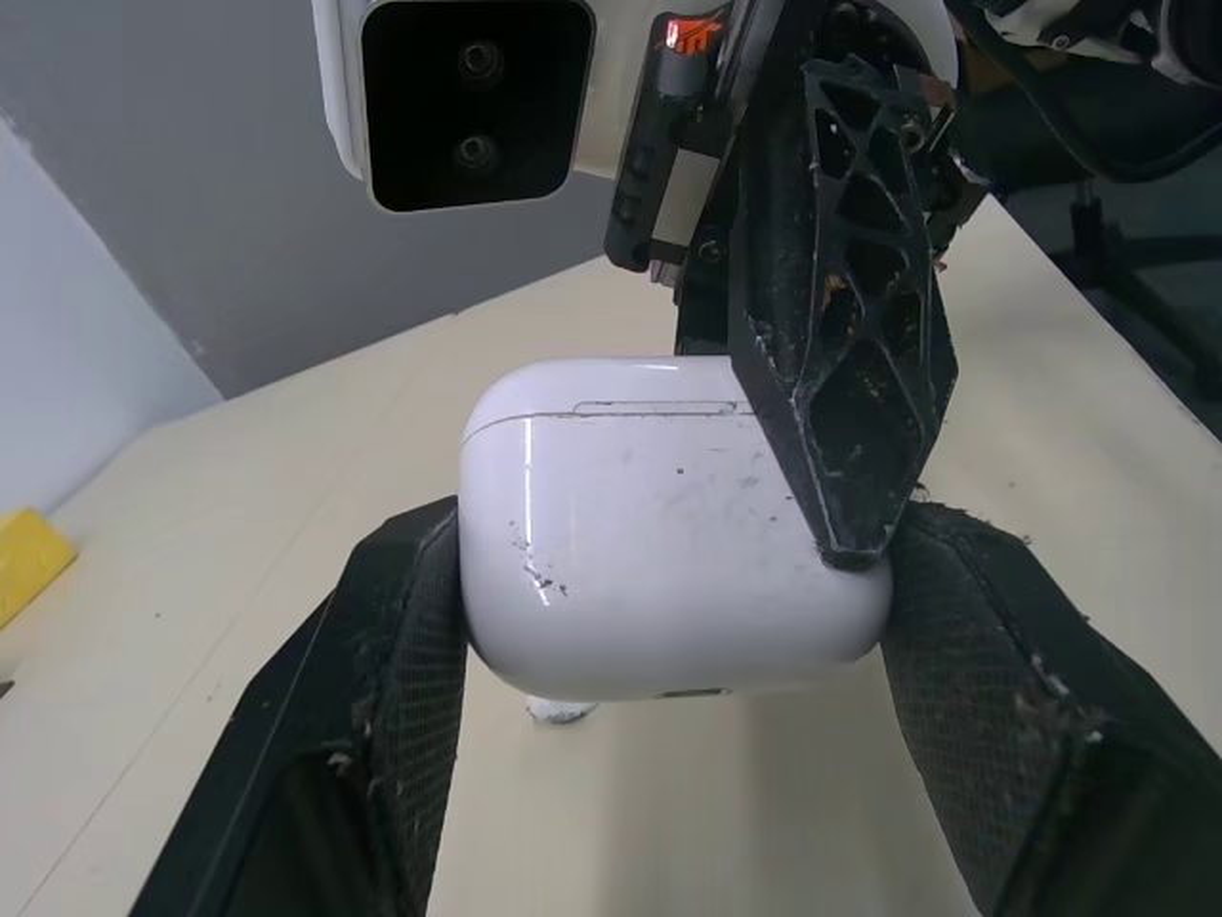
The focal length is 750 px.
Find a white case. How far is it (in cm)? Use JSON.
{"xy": [642, 562], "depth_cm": 7.9}
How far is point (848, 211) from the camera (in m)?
0.095
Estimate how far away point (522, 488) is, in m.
0.082
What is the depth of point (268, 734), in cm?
6.0
